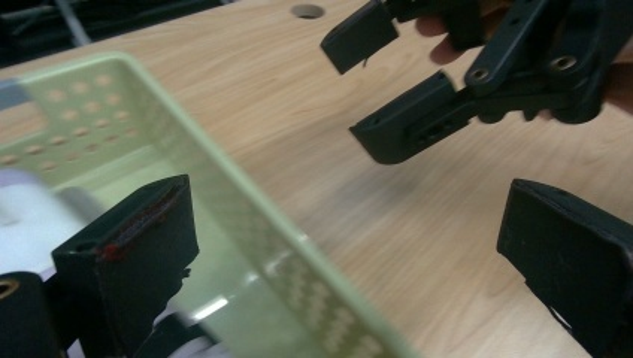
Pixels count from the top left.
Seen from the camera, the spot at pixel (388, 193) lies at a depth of 267 millimeters.
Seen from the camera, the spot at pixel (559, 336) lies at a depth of 202 millimeters.
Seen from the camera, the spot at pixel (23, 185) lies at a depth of 177 millimeters.
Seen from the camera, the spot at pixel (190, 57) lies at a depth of 375 millimeters.
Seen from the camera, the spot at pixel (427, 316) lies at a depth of 206 millimeters.
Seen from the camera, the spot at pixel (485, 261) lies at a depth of 233 millimeters.
